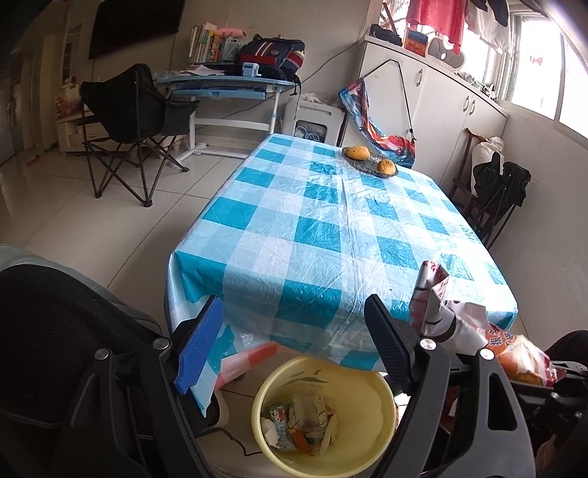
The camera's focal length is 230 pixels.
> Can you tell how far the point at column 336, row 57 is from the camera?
About 112.6 cm
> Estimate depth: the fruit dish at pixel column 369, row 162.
About 54.6 cm
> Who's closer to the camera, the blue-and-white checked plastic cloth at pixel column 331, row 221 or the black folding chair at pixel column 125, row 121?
The blue-and-white checked plastic cloth
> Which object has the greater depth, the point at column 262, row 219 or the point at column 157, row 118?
The point at column 157, row 118
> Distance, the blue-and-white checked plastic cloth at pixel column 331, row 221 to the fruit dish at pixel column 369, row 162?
About 33.9 cm
